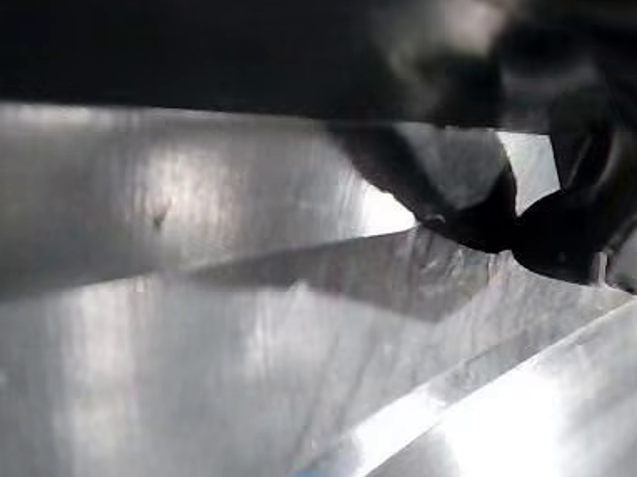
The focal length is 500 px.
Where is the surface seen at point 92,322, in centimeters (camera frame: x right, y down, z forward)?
(-2.7, 1.0, 6.2)

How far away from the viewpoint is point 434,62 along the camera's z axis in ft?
0.225

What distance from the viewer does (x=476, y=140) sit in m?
0.091

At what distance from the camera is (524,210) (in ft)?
0.331

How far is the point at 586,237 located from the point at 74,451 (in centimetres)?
8.1

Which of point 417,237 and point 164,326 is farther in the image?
point 417,237

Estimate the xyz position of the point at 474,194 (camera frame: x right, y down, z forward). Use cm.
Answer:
(2.9, -0.8, 9.4)

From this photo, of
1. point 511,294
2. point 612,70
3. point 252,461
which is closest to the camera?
point 612,70

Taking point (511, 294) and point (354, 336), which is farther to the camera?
point (511, 294)

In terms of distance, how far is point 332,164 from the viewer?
77 millimetres

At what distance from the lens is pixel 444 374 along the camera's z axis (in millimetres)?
94

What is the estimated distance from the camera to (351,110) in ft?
0.247

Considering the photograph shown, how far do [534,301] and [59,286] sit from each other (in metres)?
0.090

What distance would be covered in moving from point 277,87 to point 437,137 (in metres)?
0.033

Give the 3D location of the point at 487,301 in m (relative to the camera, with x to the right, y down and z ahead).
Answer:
(0.034, 0.013, 0.100)

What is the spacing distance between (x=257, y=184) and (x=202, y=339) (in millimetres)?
23

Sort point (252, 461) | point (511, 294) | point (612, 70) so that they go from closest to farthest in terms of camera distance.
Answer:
1. point (612, 70)
2. point (252, 461)
3. point (511, 294)

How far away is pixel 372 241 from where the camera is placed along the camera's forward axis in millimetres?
84

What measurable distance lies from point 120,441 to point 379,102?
0.057m

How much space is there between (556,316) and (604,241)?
40 millimetres

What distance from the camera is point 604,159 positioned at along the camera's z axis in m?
0.082

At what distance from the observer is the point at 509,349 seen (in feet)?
0.336

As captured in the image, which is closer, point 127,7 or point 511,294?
point 127,7
